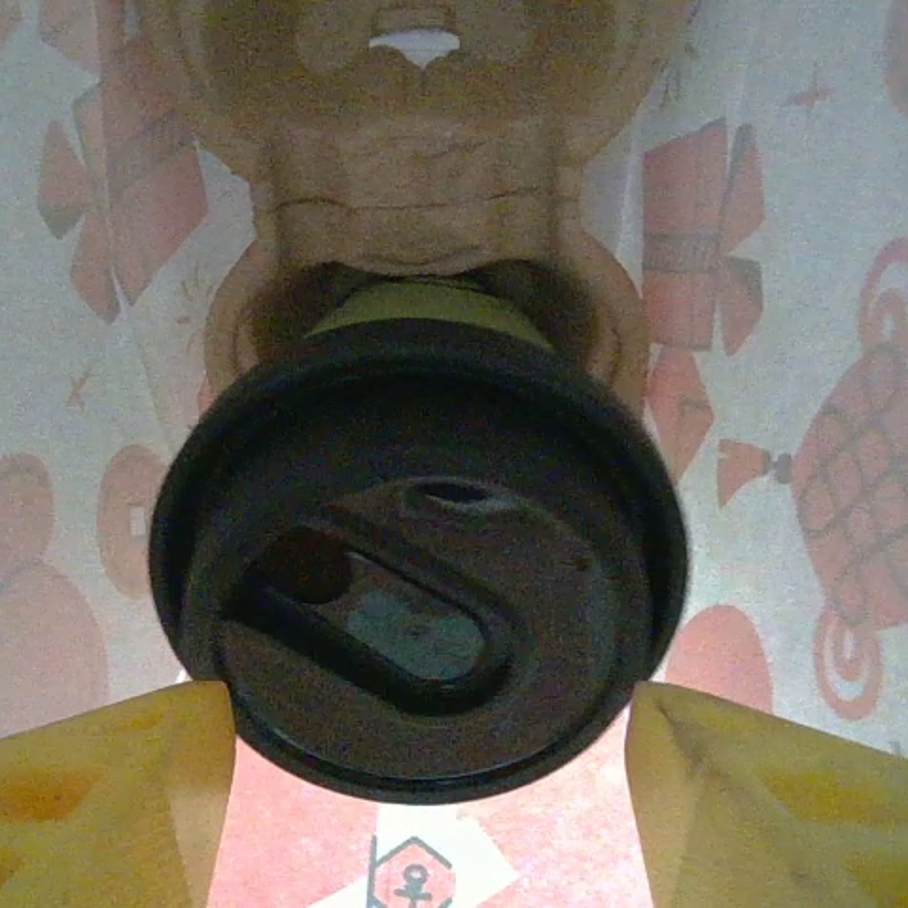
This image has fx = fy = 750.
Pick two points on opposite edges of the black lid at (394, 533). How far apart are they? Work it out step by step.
Physical span ≈ 7.8 cm
Opposite edges: (241, 380), (595, 734)
Apparent span = √((595 - 241)² + (734 - 380)²) = 501 px
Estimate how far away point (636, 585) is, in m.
0.105
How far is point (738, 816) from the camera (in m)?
0.064
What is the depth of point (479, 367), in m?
0.101
